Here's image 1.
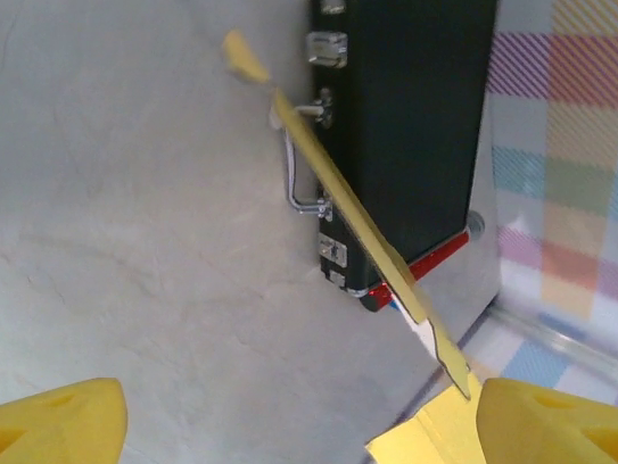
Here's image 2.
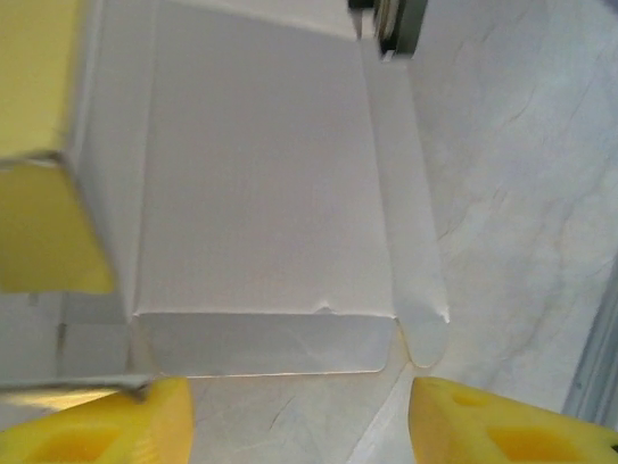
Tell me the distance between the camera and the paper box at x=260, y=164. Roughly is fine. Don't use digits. twenty-four centimetres
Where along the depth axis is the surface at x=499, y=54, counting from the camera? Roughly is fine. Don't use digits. thirty-six centimetres
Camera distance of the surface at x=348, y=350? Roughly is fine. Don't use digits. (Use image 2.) twenty-two centimetres
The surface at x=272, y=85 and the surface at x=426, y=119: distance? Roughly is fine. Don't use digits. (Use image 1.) fifteen centimetres
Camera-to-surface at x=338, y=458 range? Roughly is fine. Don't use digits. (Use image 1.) seventy-two centimetres
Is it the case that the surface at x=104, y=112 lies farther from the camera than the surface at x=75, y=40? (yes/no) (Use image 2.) yes
